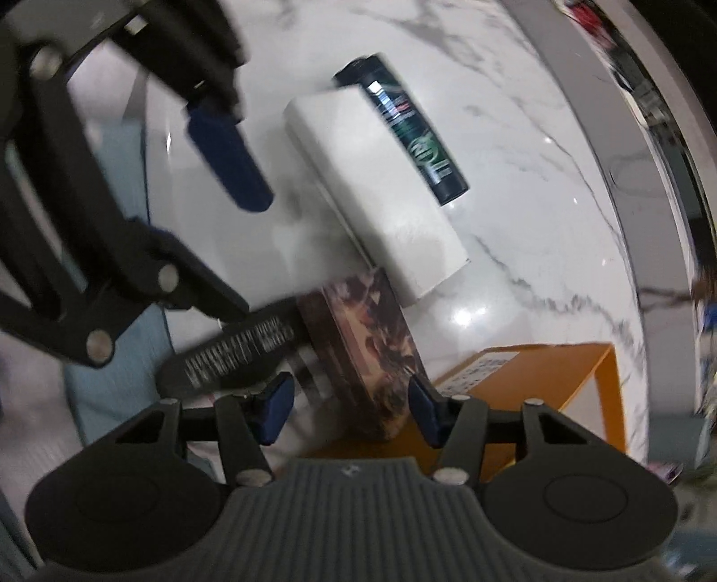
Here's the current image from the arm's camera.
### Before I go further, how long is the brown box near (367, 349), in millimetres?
83 mm

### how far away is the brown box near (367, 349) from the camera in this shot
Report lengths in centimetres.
16.4 cm

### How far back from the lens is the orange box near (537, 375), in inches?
5.9 in

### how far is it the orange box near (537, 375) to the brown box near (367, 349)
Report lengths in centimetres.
8.9 cm

